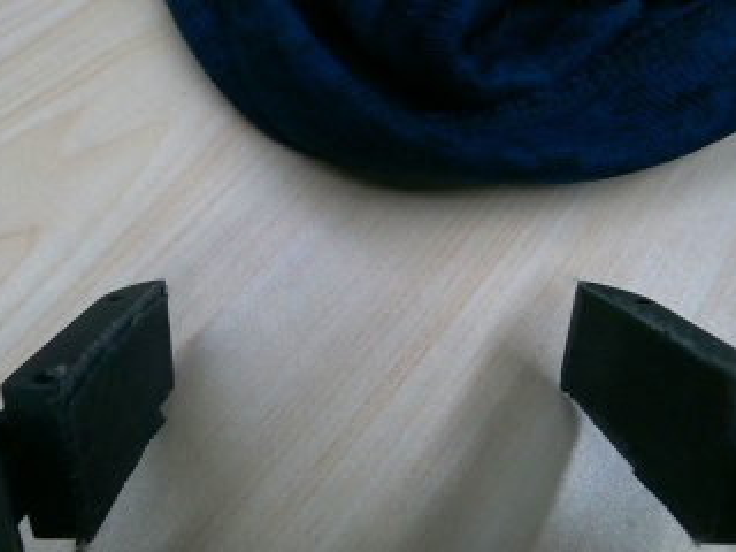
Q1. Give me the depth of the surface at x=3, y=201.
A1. Roughly 11.8 cm from the viewpoint.

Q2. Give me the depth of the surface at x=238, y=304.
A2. Roughly 11.3 cm from the viewpoint.

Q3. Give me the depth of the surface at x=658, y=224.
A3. Roughly 13.2 cm from the viewpoint.

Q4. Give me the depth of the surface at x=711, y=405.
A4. Roughly 6.8 cm from the viewpoint.

